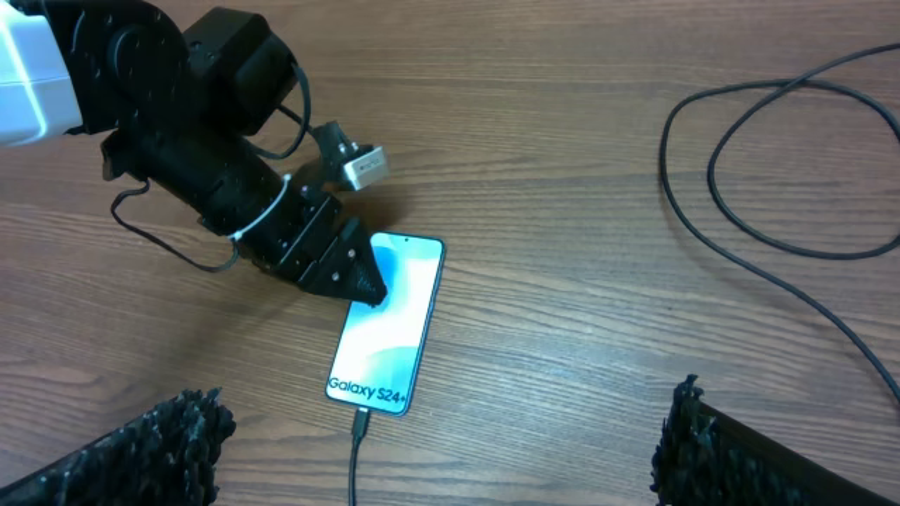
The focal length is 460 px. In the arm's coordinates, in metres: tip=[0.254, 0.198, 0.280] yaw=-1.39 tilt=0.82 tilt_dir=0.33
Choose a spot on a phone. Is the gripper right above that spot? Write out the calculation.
Phone: at (386, 328)
Spot straight below the gripper: (503, 429)
Error right in the picture: about -0.100 m
Error up in the picture: about 0.081 m
Picture right, in the arm's axes = (cos(yaw), sin(yaw)) = (cos(-1.39), sin(-1.39)) = (0.180, -0.984)
Picture up, in the arm's axes = (-sin(yaw), cos(yaw)) = (0.984, 0.180)
Move = error right * picture right + error up * picture up = -0.100 * (0.180, -0.984) + 0.081 * (0.984, 0.180) = (0.062, 0.113) m
Target = tip + move = (0.254, 0.198) + (0.062, 0.113) = (0.316, 0.311) m
Distance to move = sqrt(0.062^2 + 0.113^2) = 0.129 m
Lined up (within 0.02 m)? 0.129 >= 0.02, so no
